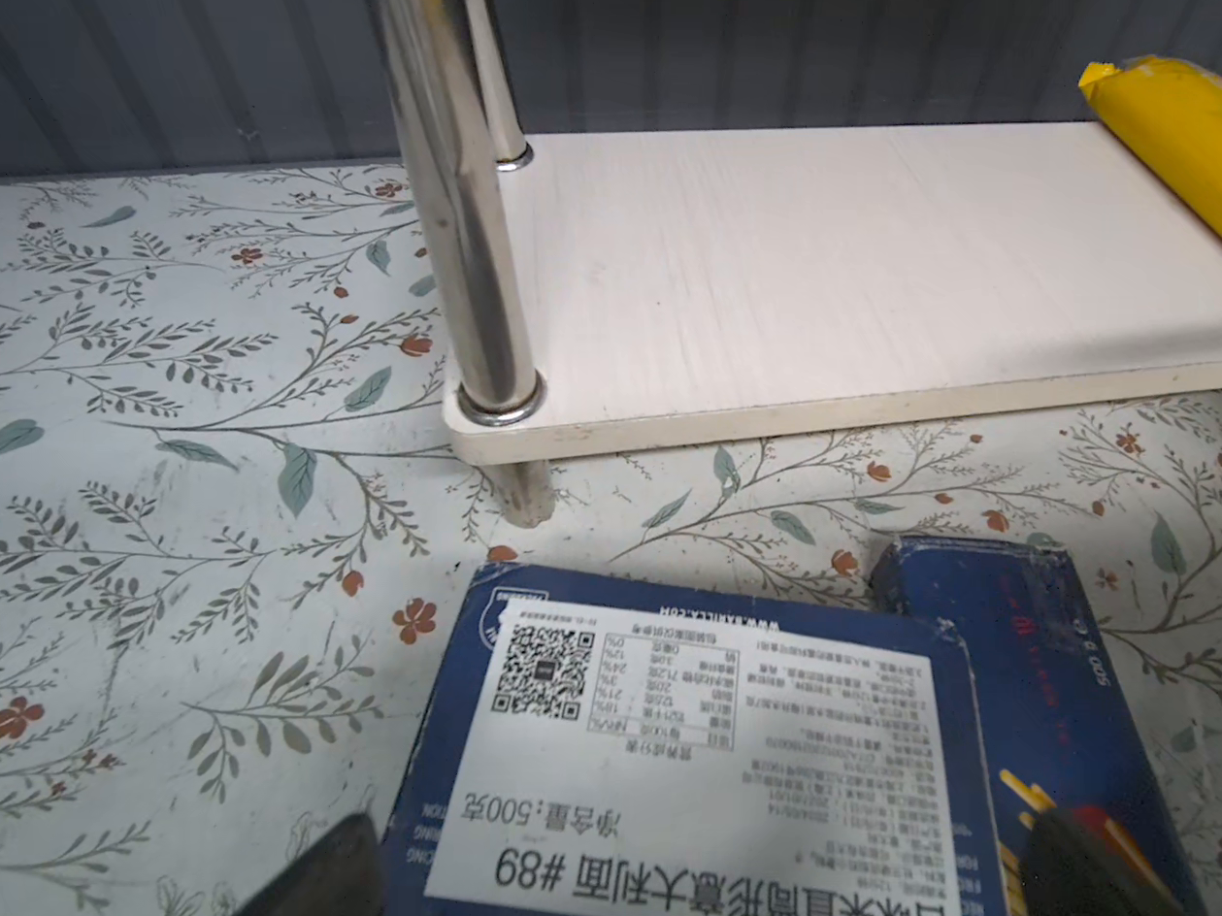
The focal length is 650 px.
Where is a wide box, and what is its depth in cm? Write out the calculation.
Position in the image: (708, 768)
Endpoints: (396, 811), (991, 811)
Size in the image = 991 - 396 = 595 px
Real size ≈ 13.7 cm
Depth = focal length * real size / size in the image = 650 * 13.7 / 595 = 15.0 cm
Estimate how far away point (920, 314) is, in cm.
27.9
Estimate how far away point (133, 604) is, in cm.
24.7
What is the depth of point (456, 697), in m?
0.161
